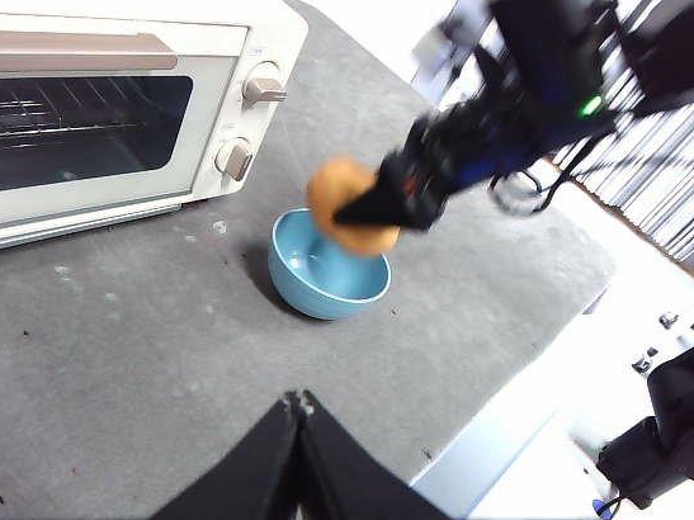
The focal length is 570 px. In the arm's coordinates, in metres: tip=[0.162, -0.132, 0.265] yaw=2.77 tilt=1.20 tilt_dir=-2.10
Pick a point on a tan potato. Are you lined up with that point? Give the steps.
Tan potato: pixel (340, 179)
Going straight down, the gripper lands: below the picture
Error right in the picture: about 0.092 m
Error up in the picture: about 0.354 m
Picture right, in the arm's axes = (cos(yaw), sin(yaw)) = (cos(2.77), sin(2.77)) = (-0.932, 0.363)
Picture up, in the arm's axes = (-sin(yaw), cos(yaw)) = (-0.363, -0.932)
Move = error right * picture right + error up * picture up = 0.092 * (-0.932, 0.363) + 0.354 * (-0.363, -0.932) = (-0.214, -0.297) m
Goal = tip + move = (0.162, -0.132) + (-0.214, -0.297) = (-0.052, -0.429) m
Length of the move = sqrt((-0.214)^2 + (-0.297)^2) = 0.366 m
Lined up (within 0.02 m)? 0.366 >= 0.02, so no
